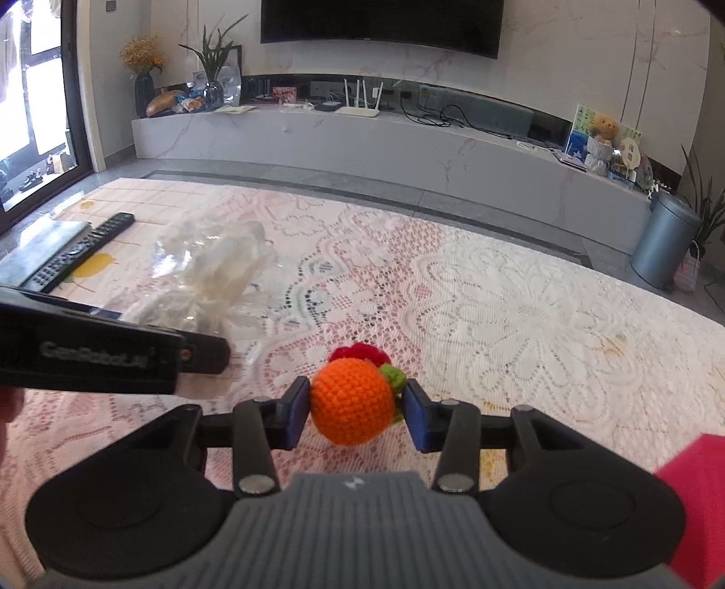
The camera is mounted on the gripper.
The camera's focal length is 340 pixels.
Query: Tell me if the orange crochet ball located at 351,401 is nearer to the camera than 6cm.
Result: No
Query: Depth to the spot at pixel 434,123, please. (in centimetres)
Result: Approx. 137.2cm
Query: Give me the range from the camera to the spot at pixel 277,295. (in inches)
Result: Approx. 11.4in
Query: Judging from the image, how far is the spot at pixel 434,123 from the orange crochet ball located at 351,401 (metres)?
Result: Approx. 1.571m
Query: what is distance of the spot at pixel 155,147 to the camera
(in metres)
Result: Approx. 1.795m
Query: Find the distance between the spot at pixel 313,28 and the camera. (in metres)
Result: Approx. 1.225m
